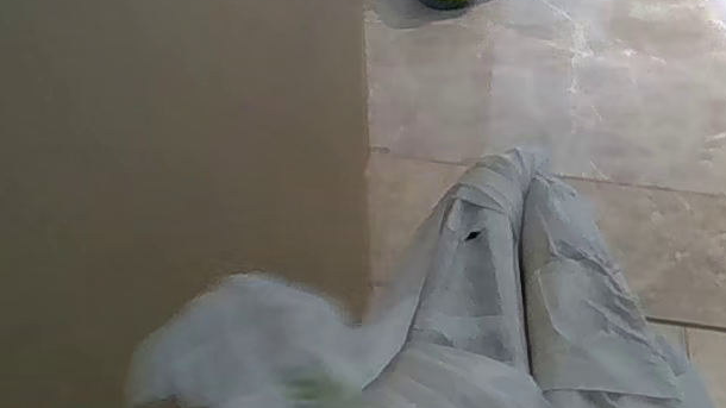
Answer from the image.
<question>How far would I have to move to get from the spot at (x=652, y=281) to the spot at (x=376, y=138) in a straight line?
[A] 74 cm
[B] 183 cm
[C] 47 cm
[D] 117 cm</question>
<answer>C</answer>
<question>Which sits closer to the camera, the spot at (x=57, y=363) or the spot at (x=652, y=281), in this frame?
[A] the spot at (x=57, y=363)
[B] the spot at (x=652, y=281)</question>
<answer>A</answer>
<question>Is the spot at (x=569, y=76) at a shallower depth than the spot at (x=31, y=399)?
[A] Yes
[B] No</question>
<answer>B</answer>
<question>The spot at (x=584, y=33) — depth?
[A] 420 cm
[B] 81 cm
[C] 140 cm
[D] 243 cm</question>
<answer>C</answer>
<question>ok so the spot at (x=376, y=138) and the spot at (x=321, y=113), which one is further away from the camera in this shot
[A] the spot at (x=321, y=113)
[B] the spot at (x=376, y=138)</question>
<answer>B</answer>
